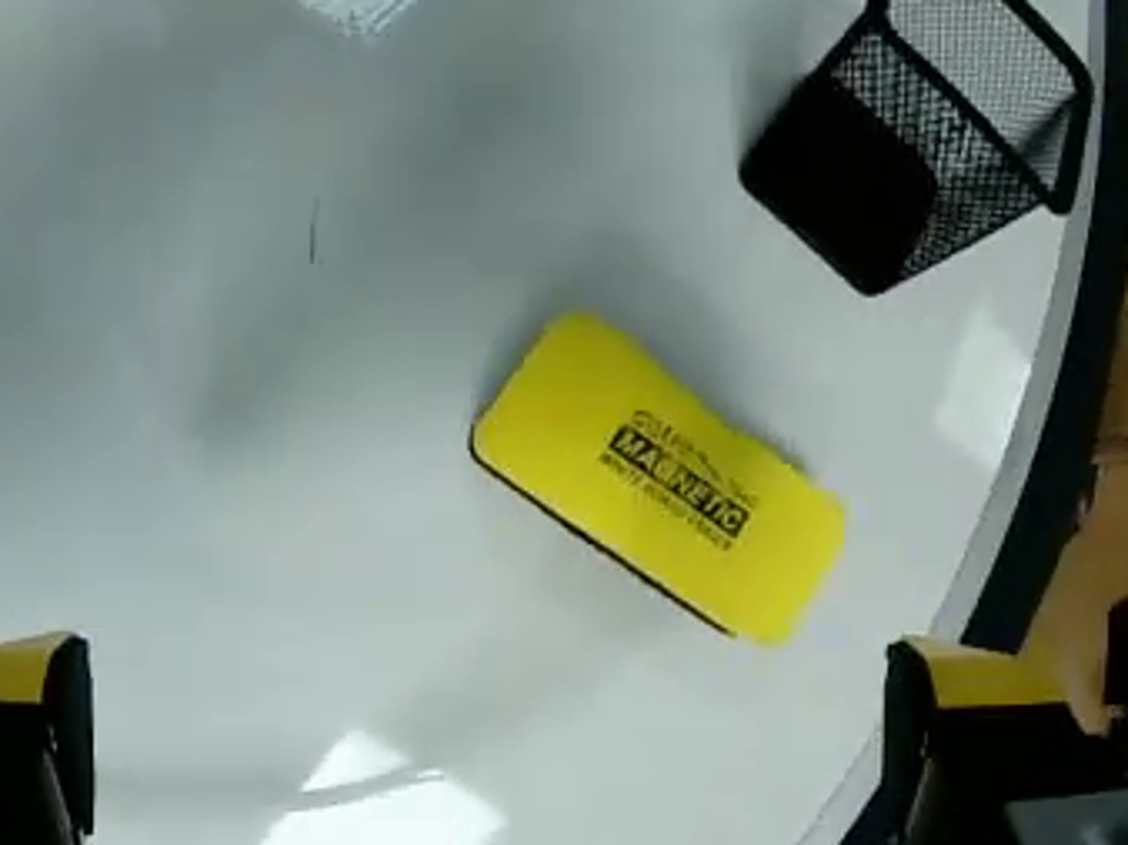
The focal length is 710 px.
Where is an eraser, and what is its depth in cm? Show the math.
Pixel: (662, 475)
Opposite edges: (612, 556), (716, 409)
Size in pixels = sqrt((716 - 612)^2 + (556 - 409)^2) = 180 px
Physical size ≈ 5.0 cm
Depth = focal length * physical size / size in pixels = 710 * 5.0 / 180 = 19.7 cm
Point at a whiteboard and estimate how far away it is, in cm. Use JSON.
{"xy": [75, 198], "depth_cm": 21.4}
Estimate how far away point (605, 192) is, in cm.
23.1
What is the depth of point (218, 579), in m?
0.192
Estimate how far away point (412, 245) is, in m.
0.221
